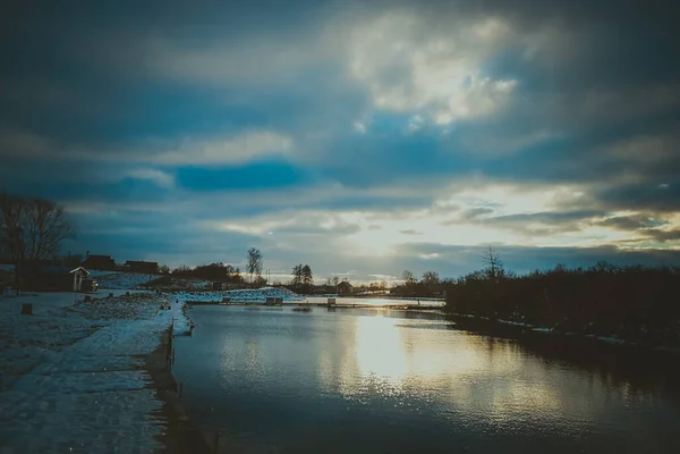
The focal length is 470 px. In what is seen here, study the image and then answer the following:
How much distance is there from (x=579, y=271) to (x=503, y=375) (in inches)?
1411

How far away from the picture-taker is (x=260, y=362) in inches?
863

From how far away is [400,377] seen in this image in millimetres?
20328

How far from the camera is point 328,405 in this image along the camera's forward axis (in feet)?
48.7

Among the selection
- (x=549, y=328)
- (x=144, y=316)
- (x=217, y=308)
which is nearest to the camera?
(x=144, y=316)

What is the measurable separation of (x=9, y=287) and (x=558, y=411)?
7799 centimetres

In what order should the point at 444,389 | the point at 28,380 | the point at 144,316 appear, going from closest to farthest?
1. the point at 28,380
2. the point at 444,389
3. the point at 144,316

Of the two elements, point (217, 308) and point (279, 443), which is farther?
point (217, 308)

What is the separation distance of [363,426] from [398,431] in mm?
973

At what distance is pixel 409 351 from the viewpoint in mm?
29156

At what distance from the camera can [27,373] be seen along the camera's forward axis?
49.5 feet

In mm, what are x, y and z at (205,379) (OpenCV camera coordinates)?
(-4999, 5674, 17672)

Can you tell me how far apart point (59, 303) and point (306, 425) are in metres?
41.6

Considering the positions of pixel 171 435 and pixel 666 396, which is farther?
pixel 666 396

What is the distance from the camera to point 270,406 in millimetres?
14250

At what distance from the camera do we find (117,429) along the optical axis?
10.2 meters

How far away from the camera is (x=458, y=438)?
40.0ft

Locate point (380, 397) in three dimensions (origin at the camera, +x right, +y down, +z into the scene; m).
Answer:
(1.39, 5.87, 16.34)

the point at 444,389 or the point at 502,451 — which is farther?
the point at 444,389

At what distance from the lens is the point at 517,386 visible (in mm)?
19203

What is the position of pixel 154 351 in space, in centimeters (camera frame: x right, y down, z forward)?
(-807, 541, 2069)

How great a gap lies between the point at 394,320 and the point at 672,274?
31207mm

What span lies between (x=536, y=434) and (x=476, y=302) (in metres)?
65.2
